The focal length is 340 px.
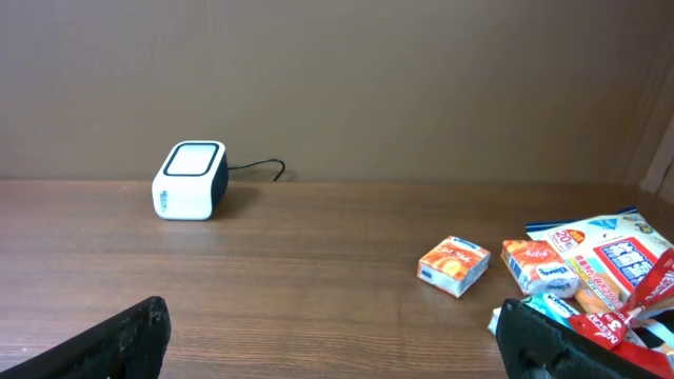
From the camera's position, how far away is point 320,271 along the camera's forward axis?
0.405 metres

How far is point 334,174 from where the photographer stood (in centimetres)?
64.2

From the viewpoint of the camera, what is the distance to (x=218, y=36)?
54.9 cm

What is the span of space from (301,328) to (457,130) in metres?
0.437

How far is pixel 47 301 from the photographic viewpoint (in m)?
0.360

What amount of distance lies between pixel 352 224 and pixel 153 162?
41.1 centimetres

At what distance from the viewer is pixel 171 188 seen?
1.615 ft

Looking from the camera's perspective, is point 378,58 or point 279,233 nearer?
point 279,233

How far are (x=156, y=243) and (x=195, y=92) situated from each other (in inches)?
10.81

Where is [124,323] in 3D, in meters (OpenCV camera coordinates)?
(-0.047, 0.030, 0.076)

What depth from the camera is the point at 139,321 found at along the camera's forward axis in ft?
0.264

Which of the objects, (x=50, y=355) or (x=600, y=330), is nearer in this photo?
(x=50, y=355)

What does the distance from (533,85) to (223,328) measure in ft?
1.911

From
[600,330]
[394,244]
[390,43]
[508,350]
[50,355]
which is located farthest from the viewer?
[390,43]

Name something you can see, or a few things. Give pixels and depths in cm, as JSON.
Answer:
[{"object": "orange box", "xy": [454, 265], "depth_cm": 36.6}]

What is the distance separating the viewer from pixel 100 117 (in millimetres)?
613

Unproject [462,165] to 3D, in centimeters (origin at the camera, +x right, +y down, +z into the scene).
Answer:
(23.6, -4.2, 62.5)

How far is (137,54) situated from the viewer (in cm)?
56.5
